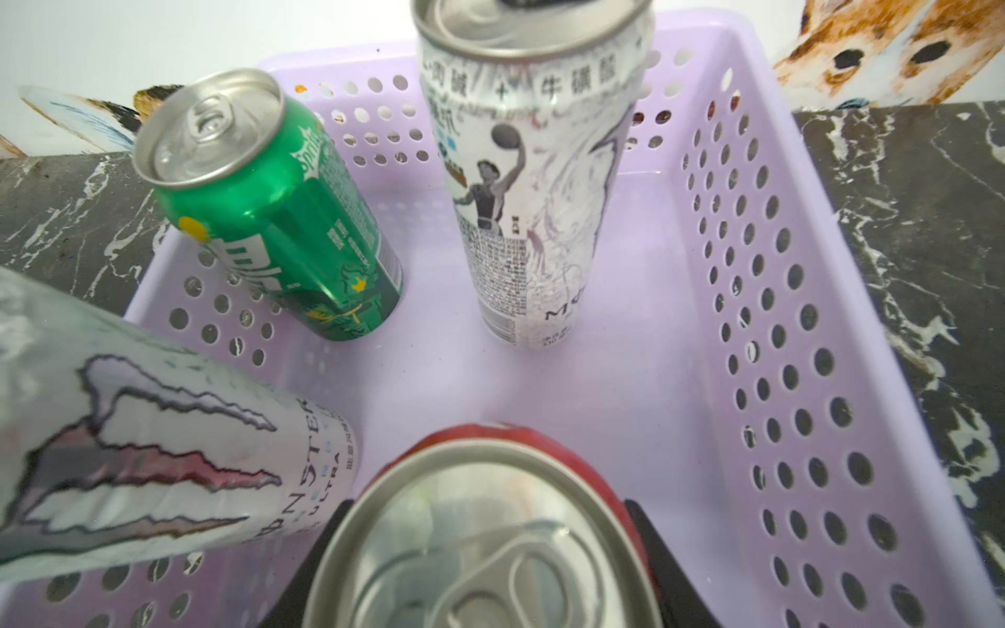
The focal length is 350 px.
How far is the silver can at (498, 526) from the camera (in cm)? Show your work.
True size ≈ 5.5 cm
Edges: (340, 526), (633, 526)
Size in pixels = 633 - 340 = 293 px
Depth = focal length × true size / size in pixels = 350 × 5.5 / 293 = 6.6 cm
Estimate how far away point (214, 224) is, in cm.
12.2
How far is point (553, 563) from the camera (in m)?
0.062
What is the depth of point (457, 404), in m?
0.192
